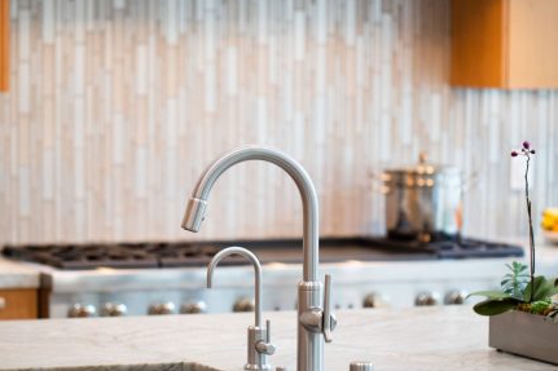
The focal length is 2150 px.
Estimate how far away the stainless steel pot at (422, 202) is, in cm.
724.3
